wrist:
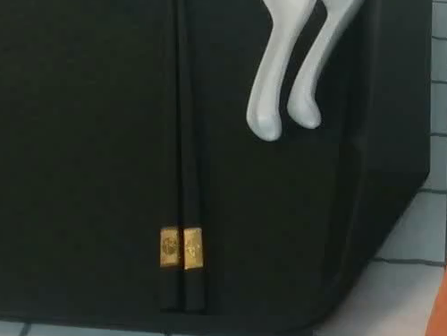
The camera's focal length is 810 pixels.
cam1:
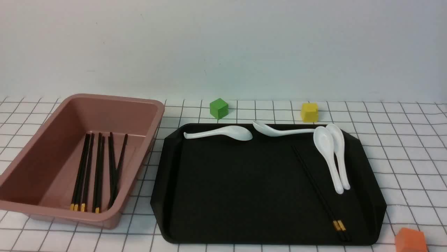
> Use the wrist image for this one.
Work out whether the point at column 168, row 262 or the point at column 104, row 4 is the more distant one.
The point at column 104, row 4
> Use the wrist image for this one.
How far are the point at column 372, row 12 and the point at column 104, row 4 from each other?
13.6 cm
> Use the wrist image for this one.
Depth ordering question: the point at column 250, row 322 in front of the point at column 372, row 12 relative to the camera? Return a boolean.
True
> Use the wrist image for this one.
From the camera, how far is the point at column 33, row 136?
34.9 cm
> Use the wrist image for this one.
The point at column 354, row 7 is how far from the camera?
38.4 cm
